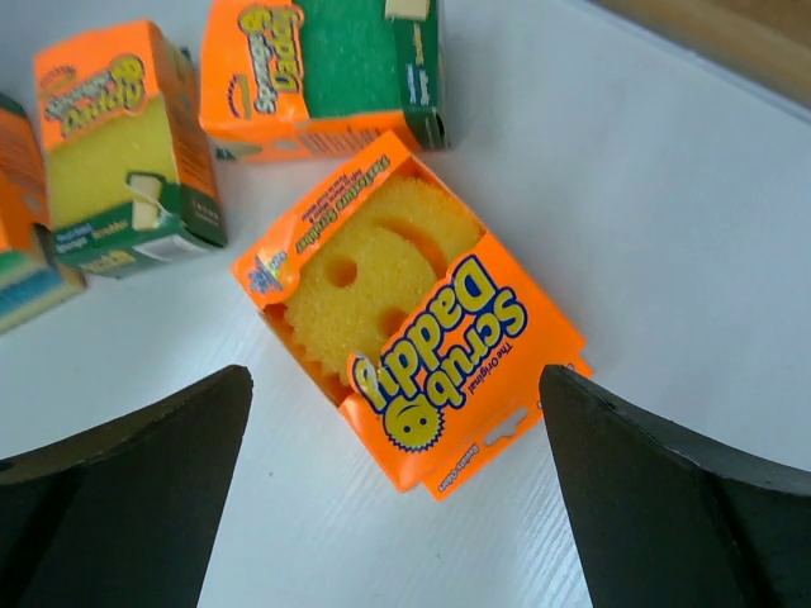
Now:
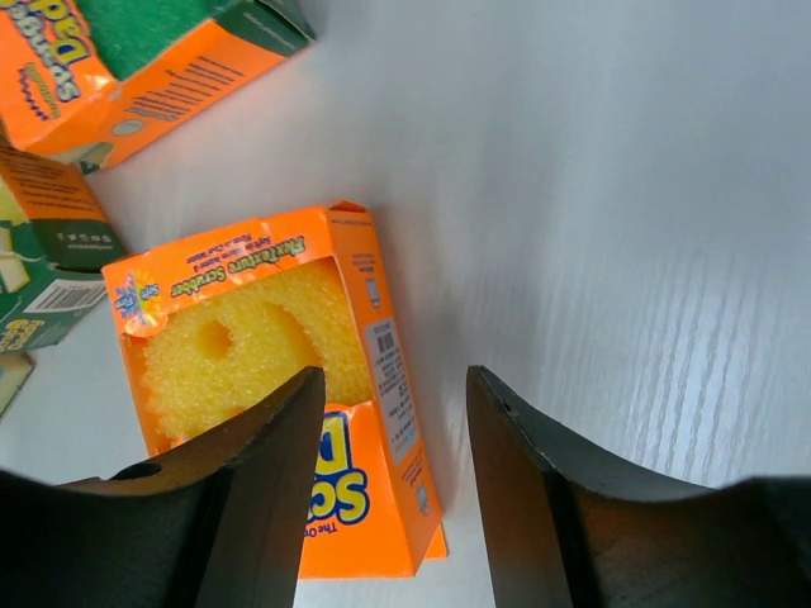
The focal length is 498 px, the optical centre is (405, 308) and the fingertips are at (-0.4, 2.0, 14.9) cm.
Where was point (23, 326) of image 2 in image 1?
[120, 257]
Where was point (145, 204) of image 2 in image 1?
[256, 201]
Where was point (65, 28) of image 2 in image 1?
[286, 65]
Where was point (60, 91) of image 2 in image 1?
[258, 103]
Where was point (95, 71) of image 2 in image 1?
[295, 103]
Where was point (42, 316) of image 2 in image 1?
[139, 255]
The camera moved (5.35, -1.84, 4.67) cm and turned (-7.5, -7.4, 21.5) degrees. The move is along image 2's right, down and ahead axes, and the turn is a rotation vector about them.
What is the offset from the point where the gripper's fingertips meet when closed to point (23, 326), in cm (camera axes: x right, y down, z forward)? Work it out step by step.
Match in image 1: (120, 257)
Lens distortion: small
Without the rotation = (120, 257) rotated by (7.5, 7.4, -21.5) degrees = (186, 288)
Disparity in x = 186 − 23 = 163 px
Pixels from centre = 186 − 405 = -219 px
Depth = (focal length × move right − pixels from centre × move ahead) / disparity = (498 × 5.35 − (-219) × 4.67) / 163 = (2664.3 − (-1022.73)) / 163 = 3687.03 / 163 = 22.6 cm
Right of the camera ≈ -17.6 cm
Down from the camera ≈ 0.8 cm
Offset = (right, down, depth) − fingertips = (-17.6, 0.8, 22.6) − (-0.4, 2.0, 14.9) = (-17.2, -1.2, 7.7) cm
Between the fingers? no
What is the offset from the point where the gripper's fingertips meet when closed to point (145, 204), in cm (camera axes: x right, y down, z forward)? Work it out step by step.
Match in image 1: (256, 201)
Lens distortion: small
Without the rotation = (256, 201) rotated by (7.5, 7.4, -21.5) degrees = (279, 188)
Disparity in x = 279 − 145 = 134 px
Pixels from centre = 279 − 405 = -126 px
Depth = (focal length × move right − pixels from centre × move ahead) / disparity = (498 × 5.35 − (-126) × 4.67) / 134 = (2664.3 − (-588.42)) / 134 = 3252.72 / 134 = 24.3 cm
Right of the camera = (x − centre x) × depth / focal length = (145 − 405) × 24.3 / 498 = -12.7 cm
Down from the camera = (y − centre y) × depth / focal length = (204 − 308) × 24.3 / 498 = -5.1 cm
Offset = (right, down, depth) − fingertips = (-12.7, -5.1, 24.3) − (-0.4, 2.0, 14.9) = (-12.3, -7.1, 9.4) cm
Between the fingers? no
